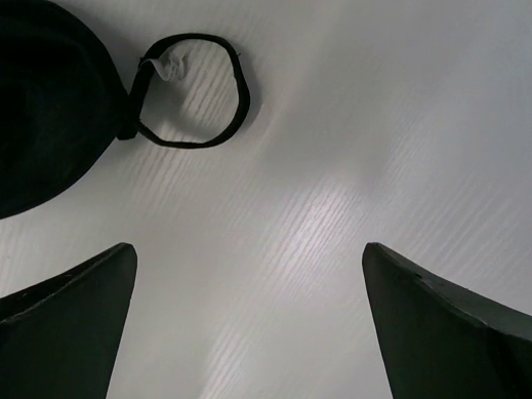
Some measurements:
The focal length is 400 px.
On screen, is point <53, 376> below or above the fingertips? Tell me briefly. In the camera image, point <53, 376> is below the fingertips.
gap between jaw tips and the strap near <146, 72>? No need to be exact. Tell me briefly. Distance from the fingertips to the strap near <146, 72>: 13cm.
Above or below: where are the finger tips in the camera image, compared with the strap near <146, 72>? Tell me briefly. In the camera image, the finger tips are below the strap near <146, 72>.
